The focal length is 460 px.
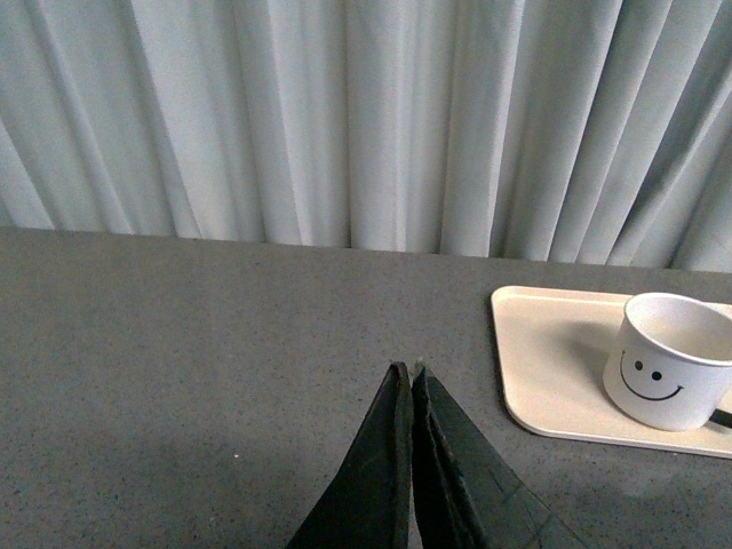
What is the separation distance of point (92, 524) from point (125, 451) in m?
0.061

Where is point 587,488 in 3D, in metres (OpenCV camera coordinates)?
(0.165, 0.155, 0.337)

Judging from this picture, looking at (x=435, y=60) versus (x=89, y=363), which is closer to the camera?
(x=89, y=363)

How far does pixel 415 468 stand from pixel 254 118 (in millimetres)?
572

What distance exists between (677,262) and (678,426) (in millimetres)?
356

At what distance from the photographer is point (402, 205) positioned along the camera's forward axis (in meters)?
0.633

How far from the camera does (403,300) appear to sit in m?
0.558

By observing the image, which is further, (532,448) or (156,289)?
(156,289)

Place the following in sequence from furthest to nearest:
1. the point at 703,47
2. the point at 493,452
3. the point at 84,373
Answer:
1. the point at 703,47
2. the point at 84,373
3. the point at 493,452

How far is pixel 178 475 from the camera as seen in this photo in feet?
1.124

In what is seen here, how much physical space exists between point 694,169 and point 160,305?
26.54 inches

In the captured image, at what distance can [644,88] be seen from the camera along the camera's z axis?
0.495 metres

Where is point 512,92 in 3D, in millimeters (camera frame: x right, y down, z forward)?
(173, -222, 534)

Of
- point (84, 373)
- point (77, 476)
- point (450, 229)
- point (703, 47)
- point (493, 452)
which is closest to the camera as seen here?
point (493, 452)

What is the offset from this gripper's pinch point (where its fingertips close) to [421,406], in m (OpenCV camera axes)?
(0.001, 0.001, -0.019)

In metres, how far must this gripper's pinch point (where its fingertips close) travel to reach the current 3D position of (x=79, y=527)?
0.324

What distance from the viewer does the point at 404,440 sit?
7.3cm

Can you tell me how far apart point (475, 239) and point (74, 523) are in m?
0.530

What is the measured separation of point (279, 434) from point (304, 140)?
388 mm

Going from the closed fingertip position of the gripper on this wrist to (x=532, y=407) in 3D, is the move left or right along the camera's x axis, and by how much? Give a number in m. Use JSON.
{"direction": "right", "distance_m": 0.139}

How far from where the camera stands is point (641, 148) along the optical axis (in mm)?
530

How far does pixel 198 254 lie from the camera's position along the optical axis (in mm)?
664

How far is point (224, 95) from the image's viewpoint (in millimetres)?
592

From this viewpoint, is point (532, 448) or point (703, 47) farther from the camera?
point (703, 47)

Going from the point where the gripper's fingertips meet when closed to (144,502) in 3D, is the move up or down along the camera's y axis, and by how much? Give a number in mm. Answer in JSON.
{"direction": "down", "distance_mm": 137}

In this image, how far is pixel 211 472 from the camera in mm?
345

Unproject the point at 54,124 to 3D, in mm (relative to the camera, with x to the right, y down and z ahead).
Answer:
(-432, -218, 628)
